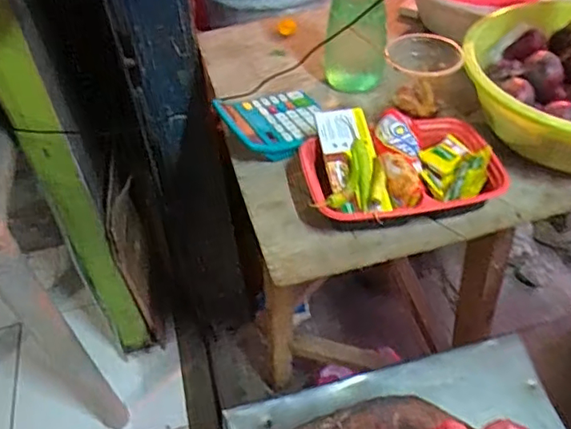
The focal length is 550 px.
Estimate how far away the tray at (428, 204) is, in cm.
63.7
